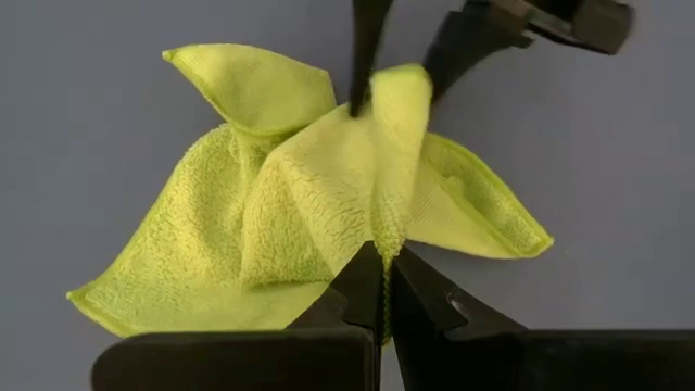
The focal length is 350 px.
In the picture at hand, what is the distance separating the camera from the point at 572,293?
0.233m

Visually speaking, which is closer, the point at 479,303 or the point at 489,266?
the point at 479,303

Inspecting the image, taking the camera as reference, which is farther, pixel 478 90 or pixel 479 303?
pixel 478 90

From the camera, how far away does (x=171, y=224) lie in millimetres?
179

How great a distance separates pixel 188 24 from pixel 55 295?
179 mm

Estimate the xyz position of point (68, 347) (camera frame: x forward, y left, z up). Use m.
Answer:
(0.189, 0.153, -0.080)

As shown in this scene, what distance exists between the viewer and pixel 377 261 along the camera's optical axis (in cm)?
9.0

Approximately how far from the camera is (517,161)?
243 millimetres

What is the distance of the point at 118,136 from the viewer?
20.9 cm

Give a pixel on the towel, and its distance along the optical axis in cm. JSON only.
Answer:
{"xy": [382, 248], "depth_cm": 10.0}

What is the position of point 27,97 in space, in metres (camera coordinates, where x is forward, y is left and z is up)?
(0.206, 0.191, 0.060)

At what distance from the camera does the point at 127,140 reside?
210 millimetres

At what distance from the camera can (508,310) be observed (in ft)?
0.741

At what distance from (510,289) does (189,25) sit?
27.0 centimetres

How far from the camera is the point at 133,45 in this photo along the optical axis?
0.219 m

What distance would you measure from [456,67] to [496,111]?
0.084 m

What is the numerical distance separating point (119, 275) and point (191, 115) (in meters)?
0.100
